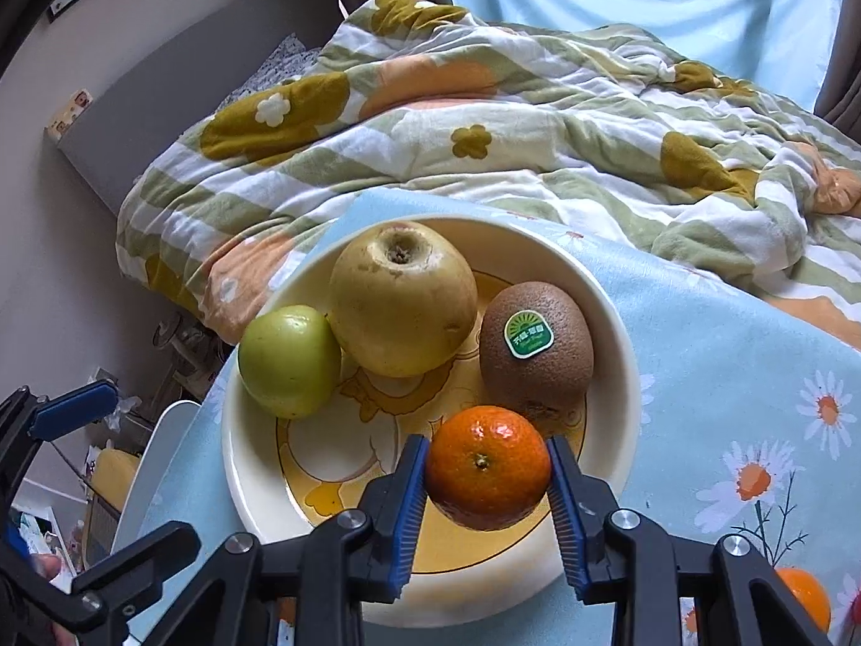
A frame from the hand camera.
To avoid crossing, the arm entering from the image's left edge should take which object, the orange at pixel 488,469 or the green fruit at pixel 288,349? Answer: The green fruit.
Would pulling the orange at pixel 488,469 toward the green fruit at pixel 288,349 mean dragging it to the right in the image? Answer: No.
